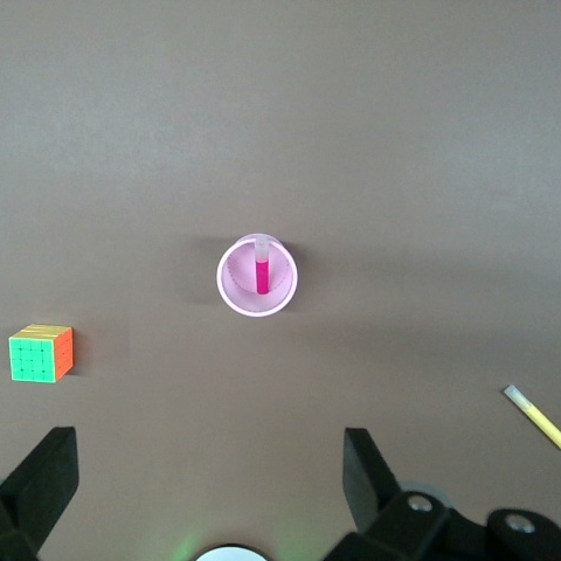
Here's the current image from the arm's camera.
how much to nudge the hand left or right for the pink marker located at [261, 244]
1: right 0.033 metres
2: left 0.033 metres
1
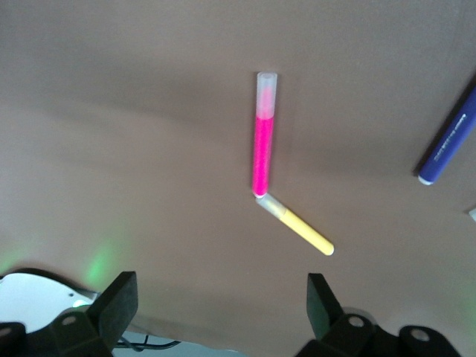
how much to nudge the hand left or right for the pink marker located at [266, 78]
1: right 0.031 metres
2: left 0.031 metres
1
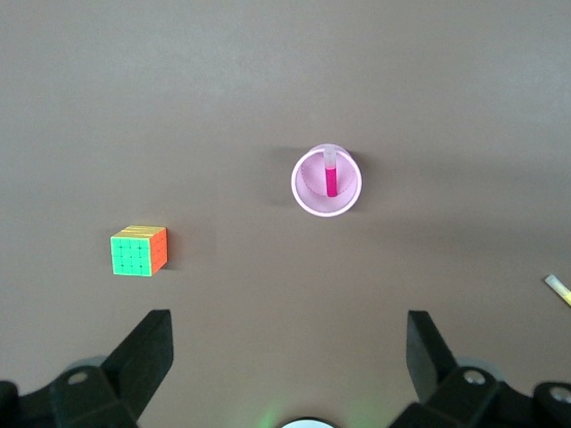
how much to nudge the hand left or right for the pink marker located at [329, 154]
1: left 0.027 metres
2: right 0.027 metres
2
